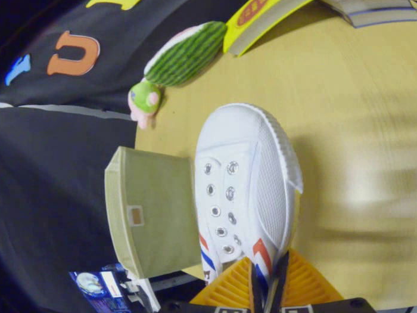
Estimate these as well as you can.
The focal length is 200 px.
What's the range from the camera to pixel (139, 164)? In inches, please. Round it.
about 15 in
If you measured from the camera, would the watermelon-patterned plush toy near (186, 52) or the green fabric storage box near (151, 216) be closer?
the green fabric storage box
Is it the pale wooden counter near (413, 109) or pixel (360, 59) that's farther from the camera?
pixel (360, 59)
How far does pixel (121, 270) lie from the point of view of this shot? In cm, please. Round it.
about 99 cm
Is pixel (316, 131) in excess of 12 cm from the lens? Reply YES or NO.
YES
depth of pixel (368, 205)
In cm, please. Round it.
about 17 cm
